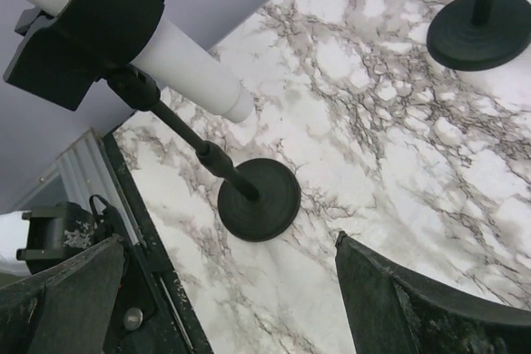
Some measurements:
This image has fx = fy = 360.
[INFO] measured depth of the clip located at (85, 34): 0.19 meters
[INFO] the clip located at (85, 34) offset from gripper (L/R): 0.08 meters left
